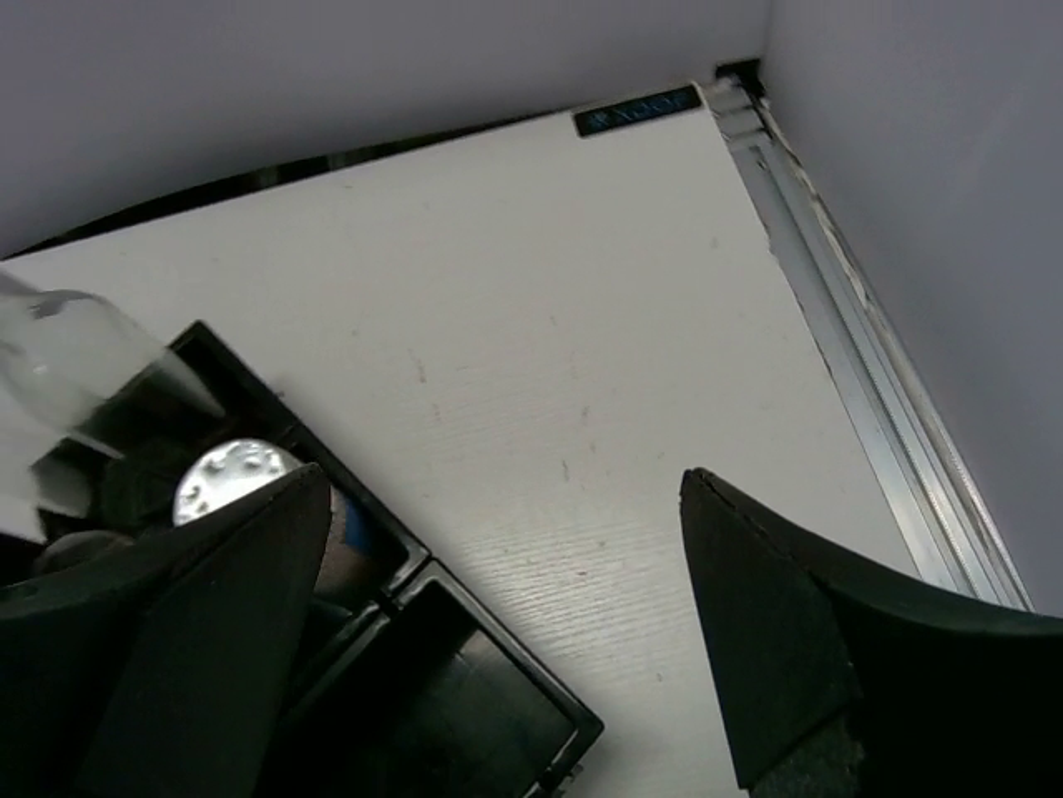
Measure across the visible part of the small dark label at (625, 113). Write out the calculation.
Real span ≈ 11.1 cm
Opposite edges: (575, 126), (699, 95)
Span in the image = sqrt((699 - 575)^2 + (126 - 95)^2) = 128 px
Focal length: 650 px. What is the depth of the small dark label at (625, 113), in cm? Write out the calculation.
Distance = focal length * real span / span in the image = 650 * 11.1 / 128 = 56.4 cm
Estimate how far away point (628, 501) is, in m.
0.420
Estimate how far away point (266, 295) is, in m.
0.540
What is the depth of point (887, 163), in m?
0.434
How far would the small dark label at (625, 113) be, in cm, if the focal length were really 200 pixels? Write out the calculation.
Distance = focal length * real span / span in the image = 200 * 11.1 / 128 = 17.3 cm
